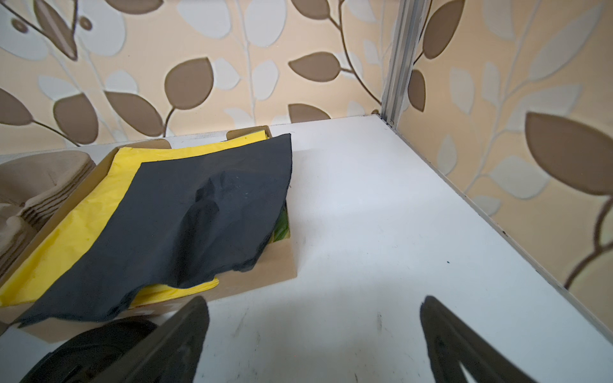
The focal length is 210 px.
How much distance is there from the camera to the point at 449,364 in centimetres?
8.3

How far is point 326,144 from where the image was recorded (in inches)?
15.68

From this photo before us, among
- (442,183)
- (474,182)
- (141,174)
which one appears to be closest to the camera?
(141,174)

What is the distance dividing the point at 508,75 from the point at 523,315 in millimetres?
270

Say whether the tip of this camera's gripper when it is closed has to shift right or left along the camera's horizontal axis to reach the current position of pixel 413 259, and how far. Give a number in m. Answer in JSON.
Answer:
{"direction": "right", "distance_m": 0.103}

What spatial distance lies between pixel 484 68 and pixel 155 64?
543 millimetres

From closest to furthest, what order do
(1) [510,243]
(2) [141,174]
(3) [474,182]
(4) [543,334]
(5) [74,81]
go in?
1. (4) [543,334]
2. (1) [510,243]
3. (2) [141,174]
4. (3) [474,182]
5. (5) [74,81]

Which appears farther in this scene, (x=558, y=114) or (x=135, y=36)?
(x=135, y=36)

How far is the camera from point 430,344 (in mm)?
89

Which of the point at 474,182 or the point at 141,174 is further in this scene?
the point at 474,182

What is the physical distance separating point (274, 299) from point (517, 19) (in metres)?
0.411

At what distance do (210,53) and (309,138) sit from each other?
0.768 feet

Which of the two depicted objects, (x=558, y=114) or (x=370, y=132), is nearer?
(x=558, y=114)

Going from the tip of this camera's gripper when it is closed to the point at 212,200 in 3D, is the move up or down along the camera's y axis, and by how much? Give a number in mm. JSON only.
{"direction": "up", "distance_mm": 38}

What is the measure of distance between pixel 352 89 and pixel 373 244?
1.211ft

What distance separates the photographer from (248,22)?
383 mm

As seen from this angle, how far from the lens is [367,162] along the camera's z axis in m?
0.354

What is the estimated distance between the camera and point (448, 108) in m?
0.382

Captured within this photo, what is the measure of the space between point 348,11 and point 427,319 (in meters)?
0.479

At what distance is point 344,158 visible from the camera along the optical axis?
363 mm

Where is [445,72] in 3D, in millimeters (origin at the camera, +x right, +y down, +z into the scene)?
(231, -188, 379)

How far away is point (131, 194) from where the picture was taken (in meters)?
0.236

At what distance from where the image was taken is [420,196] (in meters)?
0.292

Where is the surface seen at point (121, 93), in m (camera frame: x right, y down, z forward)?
(-0.365, -0.164, 0.405)

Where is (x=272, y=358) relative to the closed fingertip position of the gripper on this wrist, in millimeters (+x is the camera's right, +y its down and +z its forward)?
(-31, 72, 68)

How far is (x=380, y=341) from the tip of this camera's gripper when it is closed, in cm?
11.2

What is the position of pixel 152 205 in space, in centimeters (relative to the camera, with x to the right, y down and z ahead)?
(-16.6, 1.8, 22.0)
